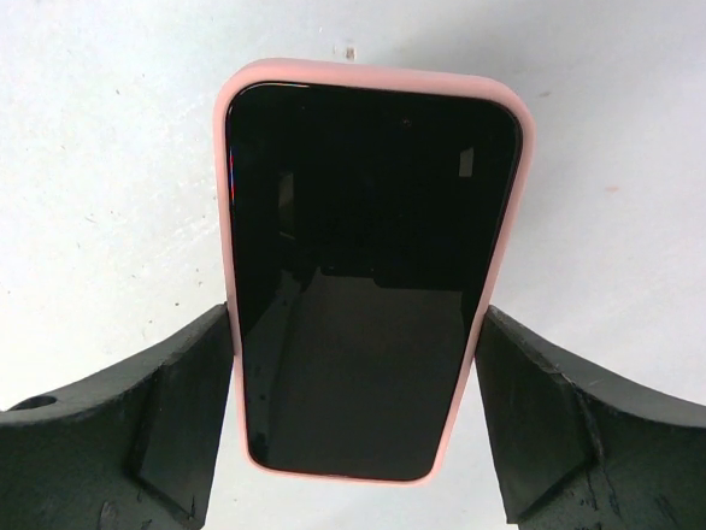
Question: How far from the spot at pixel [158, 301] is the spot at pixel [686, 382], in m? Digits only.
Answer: 0.277

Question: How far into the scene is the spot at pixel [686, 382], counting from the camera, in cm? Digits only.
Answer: 24.6

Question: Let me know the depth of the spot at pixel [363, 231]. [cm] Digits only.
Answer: 12.3

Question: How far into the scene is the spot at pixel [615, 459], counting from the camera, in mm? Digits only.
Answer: 66

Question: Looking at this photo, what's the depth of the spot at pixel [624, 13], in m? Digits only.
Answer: 0.194

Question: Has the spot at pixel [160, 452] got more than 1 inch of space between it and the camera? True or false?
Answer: true

